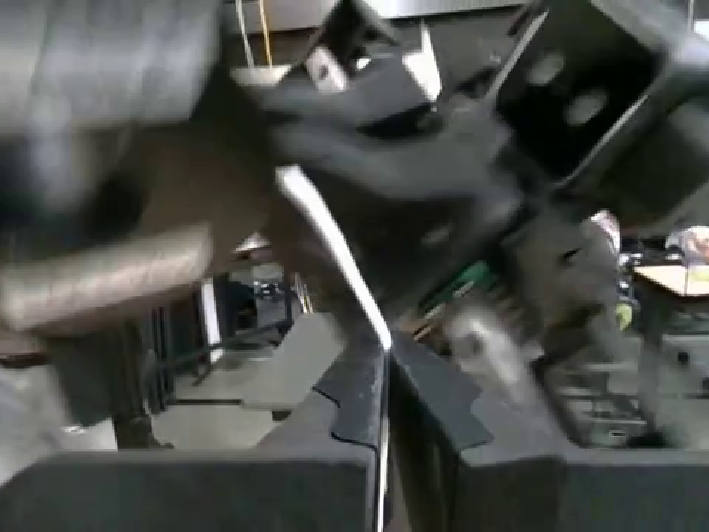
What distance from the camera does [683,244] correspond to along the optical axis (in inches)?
89.89

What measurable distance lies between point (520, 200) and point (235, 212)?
0.081 metres

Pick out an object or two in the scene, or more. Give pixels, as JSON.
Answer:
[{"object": "thin white cord", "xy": [352, 271]}]

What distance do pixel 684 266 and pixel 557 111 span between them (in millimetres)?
2536

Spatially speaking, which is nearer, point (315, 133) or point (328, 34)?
point (315, 133)

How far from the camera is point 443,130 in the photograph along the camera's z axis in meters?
0.139

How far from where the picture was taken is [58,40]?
0.069 metres

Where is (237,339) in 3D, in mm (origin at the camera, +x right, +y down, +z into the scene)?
(-860, 533, 3448)

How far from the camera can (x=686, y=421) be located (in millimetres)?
2549

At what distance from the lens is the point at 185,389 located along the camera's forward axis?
316.6 cm

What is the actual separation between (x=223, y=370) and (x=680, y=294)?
2.799 metres

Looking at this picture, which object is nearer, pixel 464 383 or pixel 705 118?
pixel 464 383

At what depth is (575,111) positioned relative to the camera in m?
0.134

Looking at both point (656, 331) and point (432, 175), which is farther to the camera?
point (656, 331)

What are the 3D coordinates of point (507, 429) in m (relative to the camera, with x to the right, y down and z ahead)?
(0.020, 0.021, 0.063)

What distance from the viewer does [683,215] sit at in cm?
12.8

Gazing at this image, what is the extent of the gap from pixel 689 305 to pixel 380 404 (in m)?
2.287

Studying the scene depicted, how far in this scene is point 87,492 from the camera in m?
0.034
